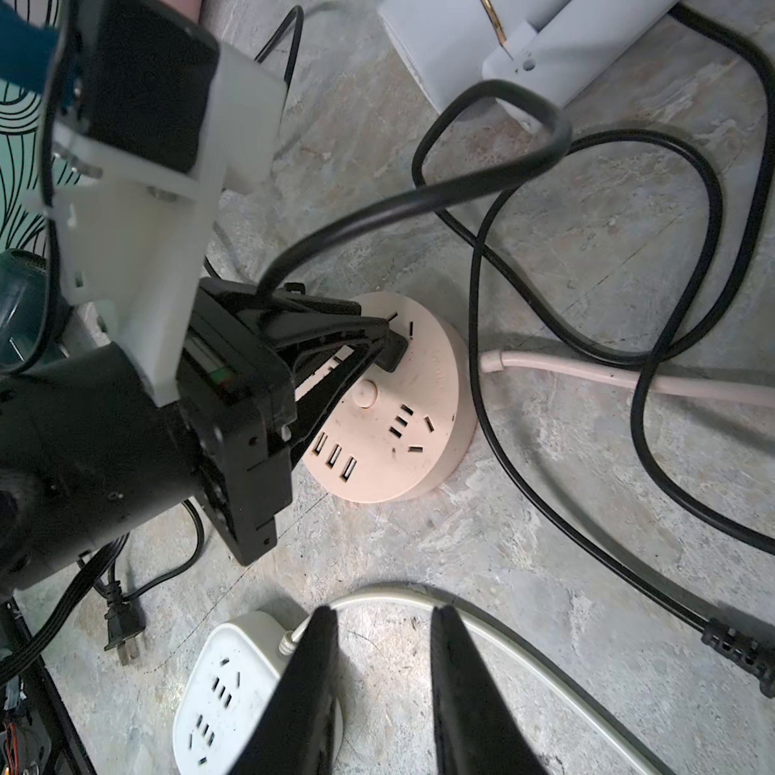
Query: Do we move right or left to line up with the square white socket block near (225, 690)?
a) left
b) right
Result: a)
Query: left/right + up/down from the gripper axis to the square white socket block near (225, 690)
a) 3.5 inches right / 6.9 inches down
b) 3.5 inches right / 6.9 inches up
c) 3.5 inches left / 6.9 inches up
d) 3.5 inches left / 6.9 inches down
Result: d)
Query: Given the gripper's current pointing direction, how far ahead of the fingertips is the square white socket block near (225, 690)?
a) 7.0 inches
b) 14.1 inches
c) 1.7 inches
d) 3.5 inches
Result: d)
